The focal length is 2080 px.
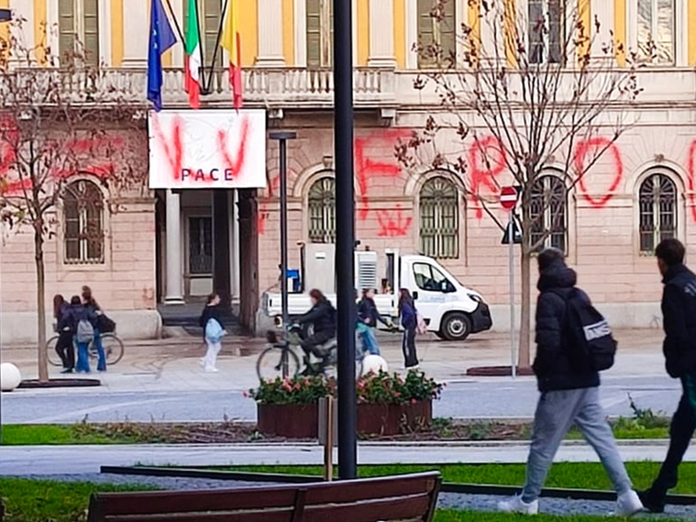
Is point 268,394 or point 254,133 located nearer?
point 268,394

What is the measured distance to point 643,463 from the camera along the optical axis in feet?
60.7

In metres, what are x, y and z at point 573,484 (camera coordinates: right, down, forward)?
(1.83, 1.82, 16.88)

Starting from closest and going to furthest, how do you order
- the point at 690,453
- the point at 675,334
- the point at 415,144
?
the point at 675,334
the point at 690,453
the point at 415,144

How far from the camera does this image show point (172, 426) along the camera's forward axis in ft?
82.8

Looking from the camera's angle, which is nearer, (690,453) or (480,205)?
(690,453)

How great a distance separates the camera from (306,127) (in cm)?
4901

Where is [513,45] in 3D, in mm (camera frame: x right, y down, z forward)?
(3271, -4247, 40967)

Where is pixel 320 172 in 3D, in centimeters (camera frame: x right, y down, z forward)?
(-65, -209, 4932)

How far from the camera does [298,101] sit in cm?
4823

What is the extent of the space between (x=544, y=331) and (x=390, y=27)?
35.9m

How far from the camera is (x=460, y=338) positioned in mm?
47474

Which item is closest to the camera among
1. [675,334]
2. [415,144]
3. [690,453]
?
[675,334]

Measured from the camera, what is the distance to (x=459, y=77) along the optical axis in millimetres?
47182

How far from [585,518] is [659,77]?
3660 centimetres

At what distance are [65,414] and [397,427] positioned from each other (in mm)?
7891

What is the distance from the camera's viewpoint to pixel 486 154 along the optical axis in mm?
47898

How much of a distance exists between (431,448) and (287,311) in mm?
22383

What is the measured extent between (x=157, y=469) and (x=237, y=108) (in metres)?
28.8

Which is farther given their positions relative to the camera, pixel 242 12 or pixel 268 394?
pixel 242 12

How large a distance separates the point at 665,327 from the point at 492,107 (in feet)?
103

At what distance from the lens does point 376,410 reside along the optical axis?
22.8 metres

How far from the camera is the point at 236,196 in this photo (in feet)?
168
